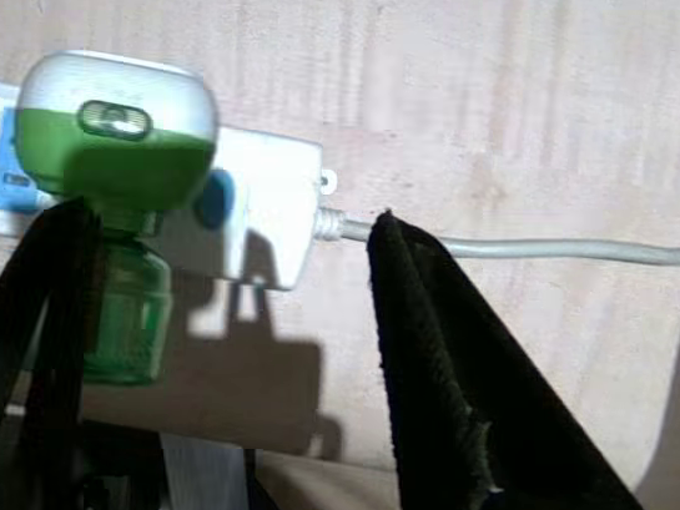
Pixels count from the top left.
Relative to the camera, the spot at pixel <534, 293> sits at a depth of 13 inches.
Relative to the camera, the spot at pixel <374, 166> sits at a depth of 12 inches.
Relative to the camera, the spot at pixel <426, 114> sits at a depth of 12 inches.
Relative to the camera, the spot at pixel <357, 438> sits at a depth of 12 inches.
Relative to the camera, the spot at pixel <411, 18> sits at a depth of 12 inches.
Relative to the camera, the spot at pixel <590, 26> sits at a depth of 13 inches.
